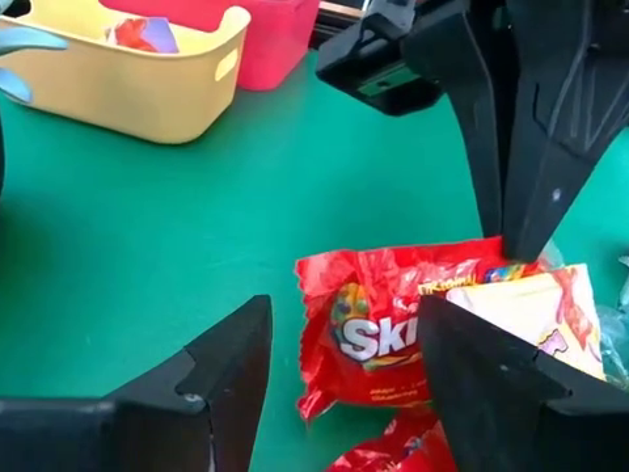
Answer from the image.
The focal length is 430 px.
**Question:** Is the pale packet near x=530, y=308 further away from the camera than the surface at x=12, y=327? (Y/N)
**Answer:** N

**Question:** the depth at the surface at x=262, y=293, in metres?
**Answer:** 0.184 metres

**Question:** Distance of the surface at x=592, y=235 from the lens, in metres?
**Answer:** 0.256 metres

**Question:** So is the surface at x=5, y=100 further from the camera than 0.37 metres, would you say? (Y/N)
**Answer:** N

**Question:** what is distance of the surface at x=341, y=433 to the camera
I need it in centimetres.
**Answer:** 14.6 centimetres

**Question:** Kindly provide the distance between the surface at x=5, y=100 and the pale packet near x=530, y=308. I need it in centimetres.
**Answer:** 30.7 centimetres

